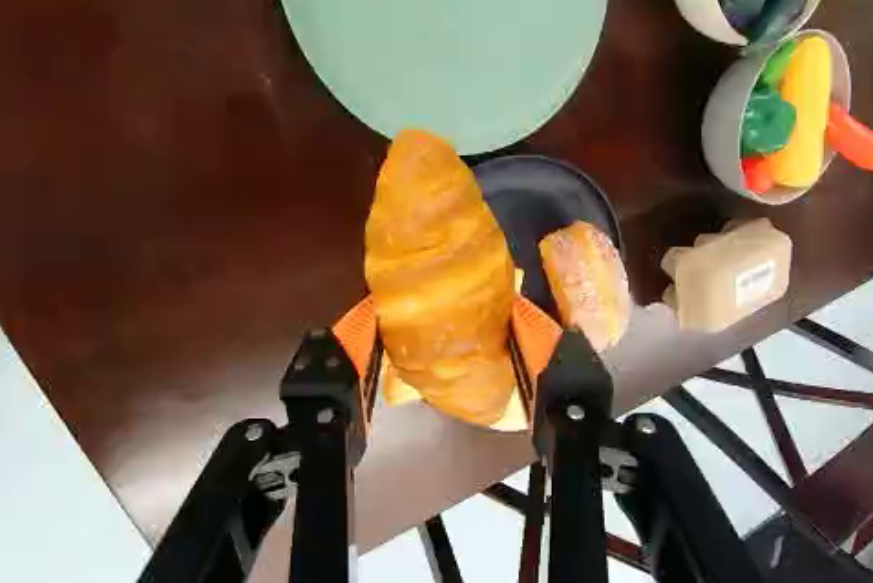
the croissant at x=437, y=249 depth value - 16.6 cm.
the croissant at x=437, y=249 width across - 5.8 cm.
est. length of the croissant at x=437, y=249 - 11.0 cm.
